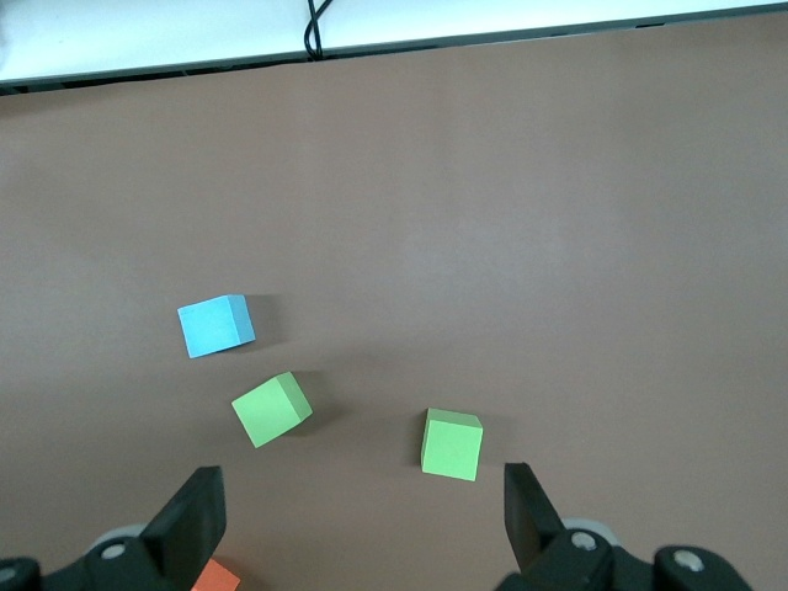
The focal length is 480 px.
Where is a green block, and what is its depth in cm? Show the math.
Position in the image: (275, 406)
Edges: (242, 425), (301, 392)
Span in pixels = √((301 − 242)² + (425 − 392)²) = 68 px
Physical span ≈ 7.5 cm
Distance from the camera = focal length × physical span / span in pixels = 480 × 7.5 / 68 = 52.9 cm
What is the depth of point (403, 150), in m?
0.590
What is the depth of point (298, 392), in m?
0.577
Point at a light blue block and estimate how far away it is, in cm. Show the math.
Position in the image: (217, 325)
Edges: (184, 333), (249, 315)
Span in pixels = √((249 − 184)² + (333 − 315)²) = 67 px
Physical span ≈ 7.6 cm
Distance from the camera = focal length × physical span / span in pixels = 480 × 7.6 / 67 = 54.4 cm
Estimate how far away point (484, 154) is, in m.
0.587
